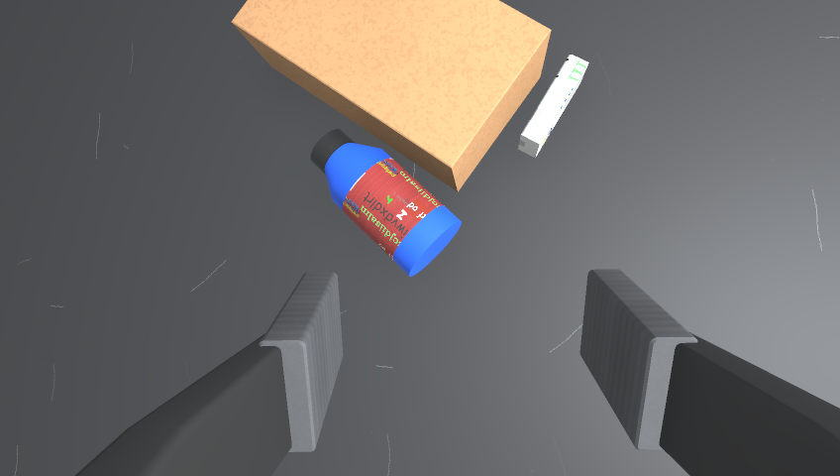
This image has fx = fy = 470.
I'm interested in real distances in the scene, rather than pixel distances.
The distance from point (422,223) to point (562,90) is 0.125 metres.
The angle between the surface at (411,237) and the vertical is 78°.
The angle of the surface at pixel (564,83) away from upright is 90°.
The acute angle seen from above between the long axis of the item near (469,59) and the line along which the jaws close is 37°.
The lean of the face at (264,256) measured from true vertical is 90°.
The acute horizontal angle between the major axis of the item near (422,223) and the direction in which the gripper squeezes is 45°.
